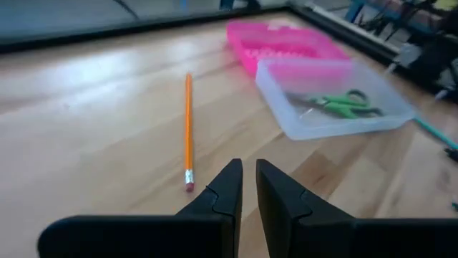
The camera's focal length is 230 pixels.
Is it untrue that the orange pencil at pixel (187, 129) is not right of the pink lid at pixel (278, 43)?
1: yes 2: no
2: no
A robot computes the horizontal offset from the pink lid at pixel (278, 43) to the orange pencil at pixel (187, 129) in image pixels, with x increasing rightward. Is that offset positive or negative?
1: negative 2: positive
1: negative
